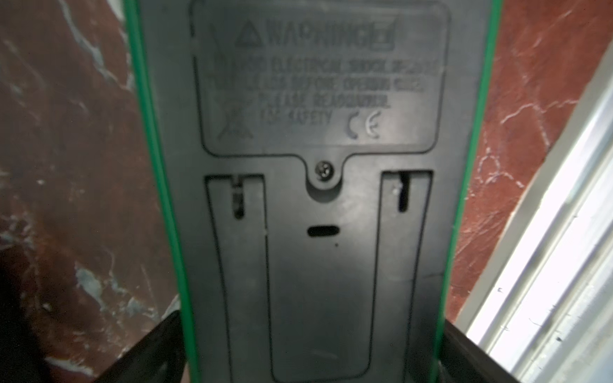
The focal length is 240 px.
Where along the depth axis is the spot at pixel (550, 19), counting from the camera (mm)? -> 85mm
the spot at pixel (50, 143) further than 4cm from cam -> yes
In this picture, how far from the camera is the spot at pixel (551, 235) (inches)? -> 4.5in
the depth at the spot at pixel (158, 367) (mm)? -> 78mm
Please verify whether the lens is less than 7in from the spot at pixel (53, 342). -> yes
